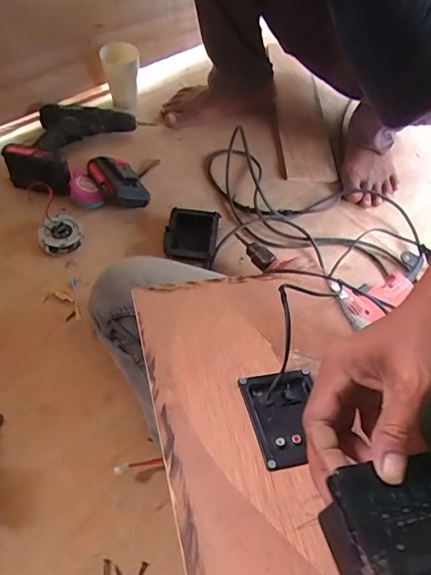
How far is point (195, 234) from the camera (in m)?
0.74
